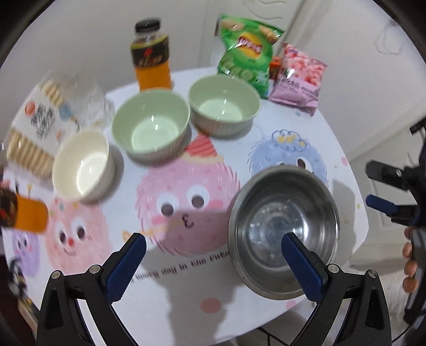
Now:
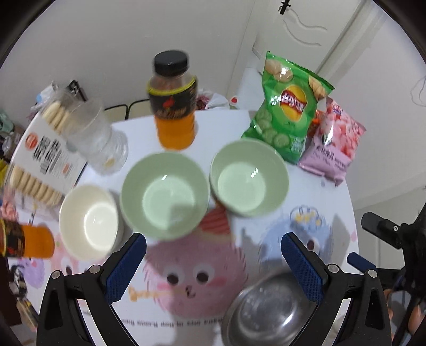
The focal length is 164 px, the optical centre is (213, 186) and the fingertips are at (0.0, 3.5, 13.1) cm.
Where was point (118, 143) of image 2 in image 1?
[106, 105]
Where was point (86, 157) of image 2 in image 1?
[78, 121]
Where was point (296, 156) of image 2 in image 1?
[264, 89]
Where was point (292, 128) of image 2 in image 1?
[253, 63]
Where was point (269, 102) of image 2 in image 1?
[229, 48]
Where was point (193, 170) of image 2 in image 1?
[173, 101]
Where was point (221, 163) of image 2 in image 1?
[197, 97]
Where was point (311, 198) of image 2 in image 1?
[289, 124]
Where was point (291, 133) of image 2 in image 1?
[254, 68]
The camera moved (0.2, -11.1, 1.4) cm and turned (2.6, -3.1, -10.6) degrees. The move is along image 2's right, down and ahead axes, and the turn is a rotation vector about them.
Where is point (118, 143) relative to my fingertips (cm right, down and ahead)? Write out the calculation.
Match in image 1: (106, 105)
Lens distortion: too large to triangulate
Estimated depth ≈ 23.4 cm
Right of the camera ≈ -15.9 cm
Down from the camera ≈ -7.1 cm
Offset = (right, down, depth) - fingertips = (-15.9, -7.1, 23.4) - (0.0, 3.5, 13.1) = (-15.9, -10.6, 10.3) cm
Between the fingers? no
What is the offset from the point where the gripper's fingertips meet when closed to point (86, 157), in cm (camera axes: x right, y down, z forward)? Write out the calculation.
Match in image 1: (78, 121)
Lens distortion: too large to triangulate
Estimated depth ≈ 19.2 cm
Right of the camera ≈ -19.4 cm
Down from the camera ≈ -4.5 cm
Offset = (right, down, depth) - fingertips = (-19.4, -4.5, 19.2) - (0.0, 3.5, 13.1) = (-19.4, -8.0, 6.1) cm
Between the fingers? no
